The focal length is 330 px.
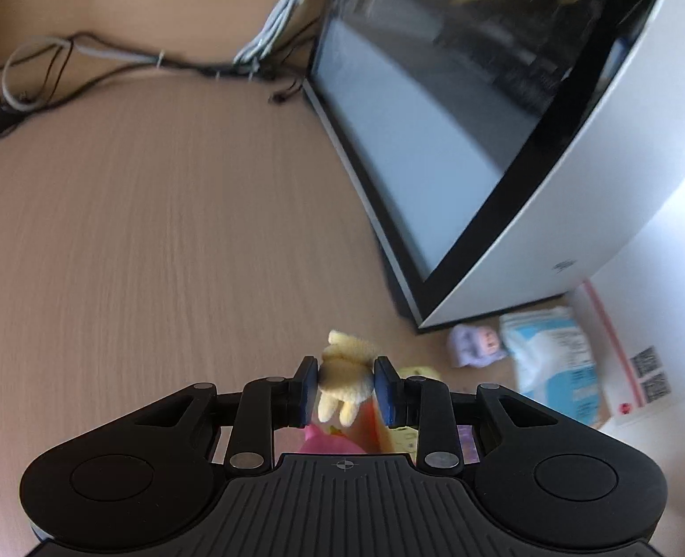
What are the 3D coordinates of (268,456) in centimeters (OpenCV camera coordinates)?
(-1.6, 3.7, 6.2)

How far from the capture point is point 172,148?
26.2cm

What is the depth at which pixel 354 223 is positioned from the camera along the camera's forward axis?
0.26m

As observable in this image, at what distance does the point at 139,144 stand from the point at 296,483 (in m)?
0.32

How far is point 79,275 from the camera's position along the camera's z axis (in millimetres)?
176

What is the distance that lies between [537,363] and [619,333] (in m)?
0.12

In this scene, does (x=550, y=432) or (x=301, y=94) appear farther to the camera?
(x=301, y=94)

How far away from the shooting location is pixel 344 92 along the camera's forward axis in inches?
10.11

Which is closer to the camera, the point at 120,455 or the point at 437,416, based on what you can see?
the point at 120,455

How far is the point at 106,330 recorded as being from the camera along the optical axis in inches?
6.45

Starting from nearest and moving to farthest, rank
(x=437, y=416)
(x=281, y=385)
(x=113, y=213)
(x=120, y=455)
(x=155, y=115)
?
(x=120, y=455)
(x=437, y=416)
(x=281, y=385)
(x=113, y=213)
(x=155, y=115)

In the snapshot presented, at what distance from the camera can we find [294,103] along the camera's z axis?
343 millimetres

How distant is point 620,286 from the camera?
212 mm

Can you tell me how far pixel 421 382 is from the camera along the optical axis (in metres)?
0.10

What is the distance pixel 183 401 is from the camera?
81 mm

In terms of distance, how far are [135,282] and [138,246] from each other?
0.03m

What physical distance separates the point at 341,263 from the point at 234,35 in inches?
12.79

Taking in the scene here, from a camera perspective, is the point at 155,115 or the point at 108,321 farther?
the point at 155,115

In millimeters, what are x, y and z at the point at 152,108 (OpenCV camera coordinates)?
(-211, -189, 291)

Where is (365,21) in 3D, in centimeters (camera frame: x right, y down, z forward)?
(1.7, -19.8, 19.9)

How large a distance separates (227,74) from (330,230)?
0.918ft

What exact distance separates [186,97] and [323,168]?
201 mm

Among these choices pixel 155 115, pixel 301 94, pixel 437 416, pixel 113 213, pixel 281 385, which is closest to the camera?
pixel 437 416
